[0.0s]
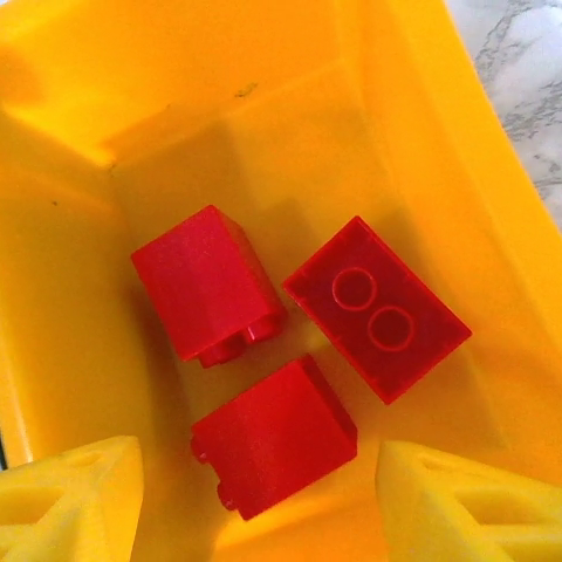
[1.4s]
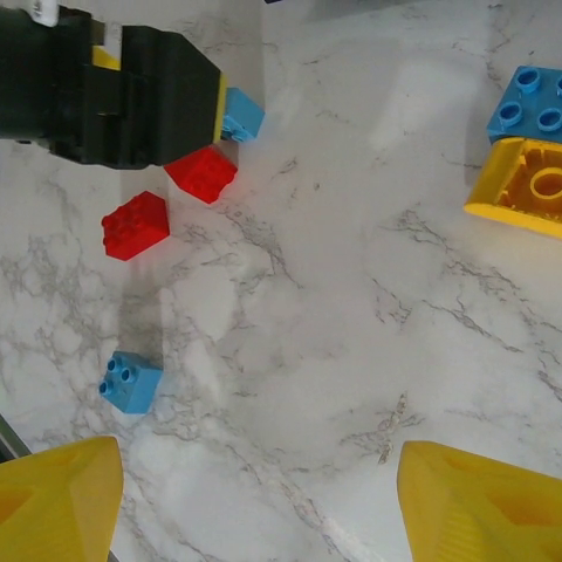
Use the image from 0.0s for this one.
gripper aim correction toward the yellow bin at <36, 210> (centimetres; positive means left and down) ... (6.3, -3.7)
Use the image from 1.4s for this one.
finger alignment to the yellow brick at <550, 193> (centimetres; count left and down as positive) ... (-11.6, -2.8)
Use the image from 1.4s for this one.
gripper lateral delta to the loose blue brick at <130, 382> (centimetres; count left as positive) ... 8.4
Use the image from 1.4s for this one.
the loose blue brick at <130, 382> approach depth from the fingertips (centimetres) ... 17.1
